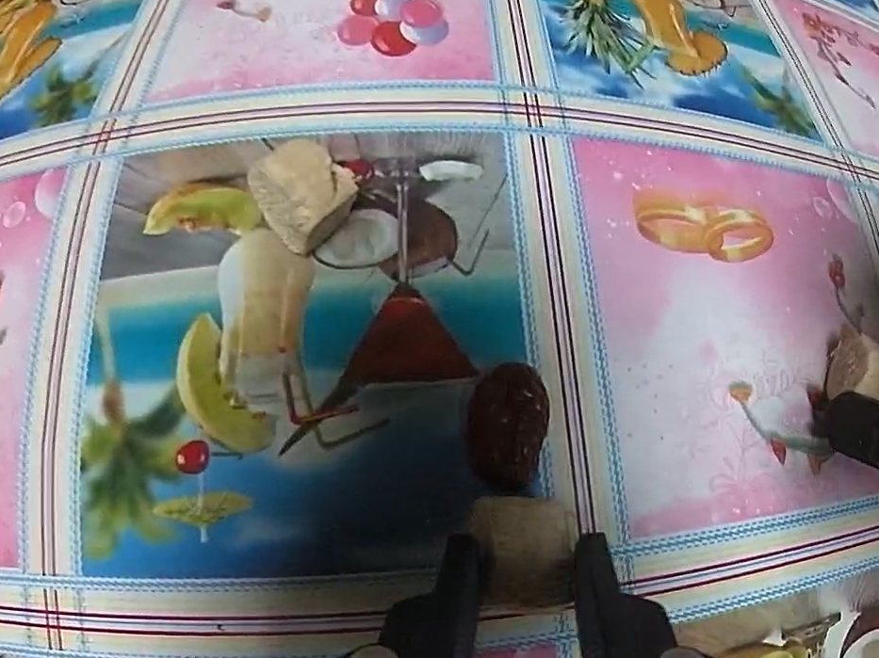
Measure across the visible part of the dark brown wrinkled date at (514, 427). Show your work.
True span ≈ 1.9 cm
Edges: (465, 427), (547, 427)
Span in the image = 547 - 465 = 82 px
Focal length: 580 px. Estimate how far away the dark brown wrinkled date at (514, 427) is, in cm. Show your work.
Distance from the camera = focal length × true span / span in the image = 580 × 1.9 / 82 = 13.4 cm
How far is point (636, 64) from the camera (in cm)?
19.1
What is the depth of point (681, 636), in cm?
14.2
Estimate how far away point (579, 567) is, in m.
0.108
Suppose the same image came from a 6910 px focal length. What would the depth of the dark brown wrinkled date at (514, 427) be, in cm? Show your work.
Distance from the camera = focal length × true span / span in the image = 6910 × 1.9 / 82 = 160.1 cm
